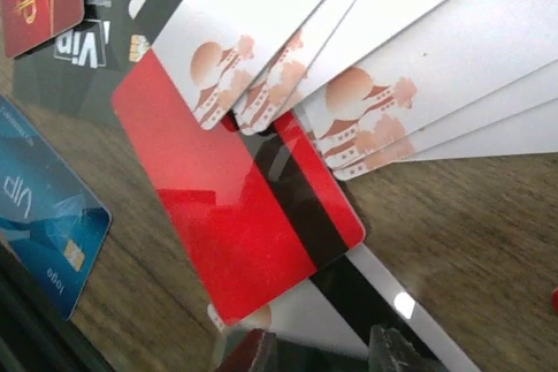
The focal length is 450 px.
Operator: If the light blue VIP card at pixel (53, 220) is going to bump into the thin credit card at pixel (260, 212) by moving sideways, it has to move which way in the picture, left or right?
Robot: right
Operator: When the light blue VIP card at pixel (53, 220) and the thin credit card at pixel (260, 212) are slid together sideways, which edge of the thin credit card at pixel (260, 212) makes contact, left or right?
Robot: left
